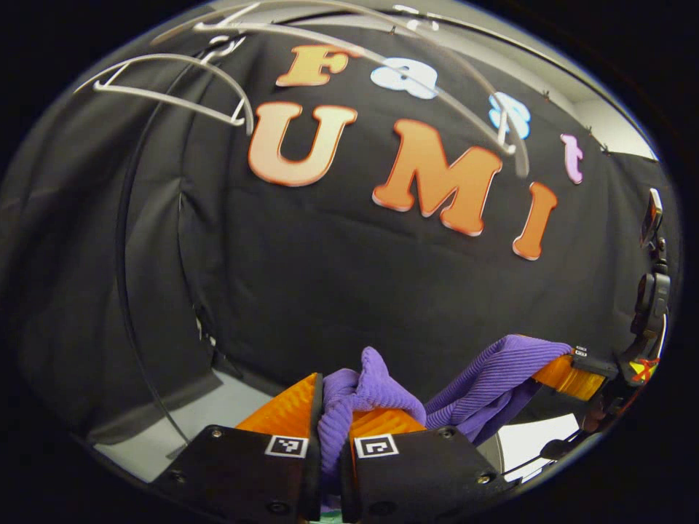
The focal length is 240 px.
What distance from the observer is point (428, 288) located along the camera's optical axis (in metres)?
0.683

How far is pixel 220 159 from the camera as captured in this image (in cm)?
66.1

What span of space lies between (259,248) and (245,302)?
0.834 ft

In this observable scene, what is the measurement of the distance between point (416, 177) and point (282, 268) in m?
0.516

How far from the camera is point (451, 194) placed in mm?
597

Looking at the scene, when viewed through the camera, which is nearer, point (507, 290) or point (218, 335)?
point (507, 290)

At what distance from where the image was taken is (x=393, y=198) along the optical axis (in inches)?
24.34

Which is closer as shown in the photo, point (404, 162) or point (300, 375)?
point (404, 162)

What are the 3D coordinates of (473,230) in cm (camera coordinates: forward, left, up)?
(61.7, -37.0, 10.7)

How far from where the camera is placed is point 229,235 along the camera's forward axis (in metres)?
0.742

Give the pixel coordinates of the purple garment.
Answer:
(370, 386)

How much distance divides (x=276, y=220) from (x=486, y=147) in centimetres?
71.7

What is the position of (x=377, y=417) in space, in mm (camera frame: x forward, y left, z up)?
(91, -16, -87)

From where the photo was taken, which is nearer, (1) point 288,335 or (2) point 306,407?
(2) point 306,407

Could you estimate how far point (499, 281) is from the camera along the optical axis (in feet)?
2.114

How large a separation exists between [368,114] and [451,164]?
290 millimetres

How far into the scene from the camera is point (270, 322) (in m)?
0.805

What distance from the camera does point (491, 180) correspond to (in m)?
0.569
